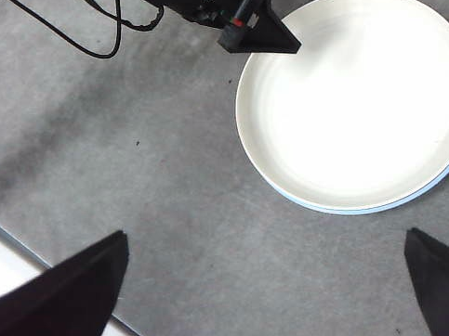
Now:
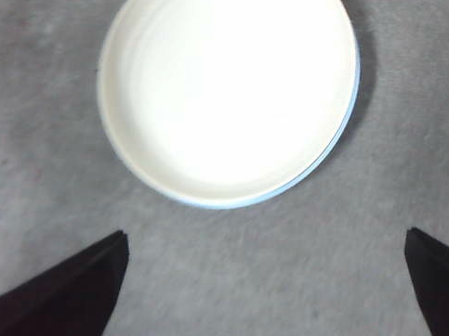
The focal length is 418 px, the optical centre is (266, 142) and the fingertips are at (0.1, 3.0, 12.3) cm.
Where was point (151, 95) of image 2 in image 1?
[275, 108]
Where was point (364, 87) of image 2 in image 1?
out of view
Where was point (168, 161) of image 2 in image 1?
[281, 165]
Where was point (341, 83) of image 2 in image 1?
out of view
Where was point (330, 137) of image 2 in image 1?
[439, 171]
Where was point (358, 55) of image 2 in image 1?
out of view
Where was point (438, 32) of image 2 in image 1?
out of view
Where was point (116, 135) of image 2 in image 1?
[241, 135]
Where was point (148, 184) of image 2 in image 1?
[262, 180]
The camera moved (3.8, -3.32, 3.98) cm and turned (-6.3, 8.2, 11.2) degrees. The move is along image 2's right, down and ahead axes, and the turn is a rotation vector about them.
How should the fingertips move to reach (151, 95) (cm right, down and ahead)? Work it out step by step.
Same point in image 1: (275, 108)
Lens distortion: small
With the camera's turn undone = (275, 108) rotated by (6.3, -8.2, -11.2) degrees = (203, 66)
Shift in x = 203 - 151 = 52 px
Pixels from centre = 203 - 266 = -63 px
Depth = (focal length · move right - pixels from centre · move ahead) / shift = (418 · 3.8 - (-63) · 3.98) / 52 = (1588.4 - (-250.74)) / 52 = 1839.14 / 52 = 35.4 cm
Right of the camera = (x - centre x) · depth / focal length = (151 - 266) · 35.4 / 418 = -9.7 cm
Down from the camera = (y - centre y) · depth / focal length = (95 - 142) · 35.4 / 418 = -4.0 cm
From the fingertips = (right, down, depth) - fingertips = (-9.7, -4.0, 35.4) - (0.1, 3.0, 12.3) = (-9.8, -7.0, 23.1) cm
Would closing now pinch that exact spot? no
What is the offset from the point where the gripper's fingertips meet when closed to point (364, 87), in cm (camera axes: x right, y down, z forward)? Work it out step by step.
Same point in image 1: out of view, so can't triangulate
Depth ≈ 31.9 cm
Right of the camera = (x - centre x) · depth / focal length = (364 - 266) · 31.9 / 418 = 7.5 cm
Down from the camera = (y - centre y) · depth / focal length = (87 - 142) · 31.9 / 418 = -4.2 cm
From the fingertips = (right, down, depth) - fingertips = (7.5, -4.2, 31.9) - (0.1, 3.0, 12.3) = (7.4, -7.2, 19.6) cm
Would closing now pinch that exact spot? no
